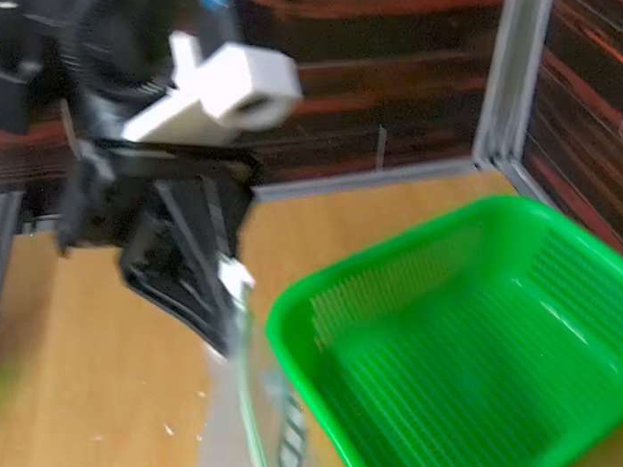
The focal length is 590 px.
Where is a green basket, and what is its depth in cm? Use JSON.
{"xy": [481, 341], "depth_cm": 67.0}
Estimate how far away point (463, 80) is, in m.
0.922
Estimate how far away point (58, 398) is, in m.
0.605
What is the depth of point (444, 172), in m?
0.957
